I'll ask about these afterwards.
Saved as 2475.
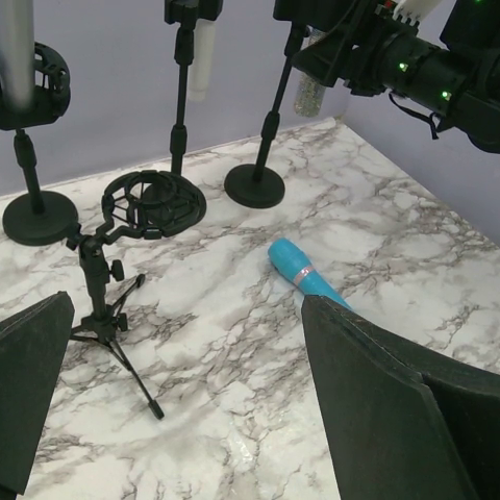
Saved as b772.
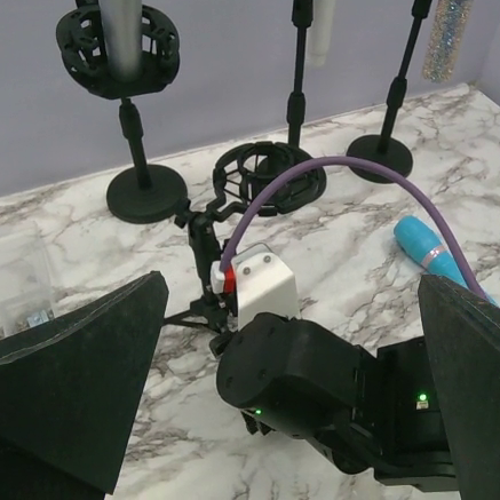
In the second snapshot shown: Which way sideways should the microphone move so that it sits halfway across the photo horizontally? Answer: right
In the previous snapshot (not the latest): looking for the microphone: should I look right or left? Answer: left
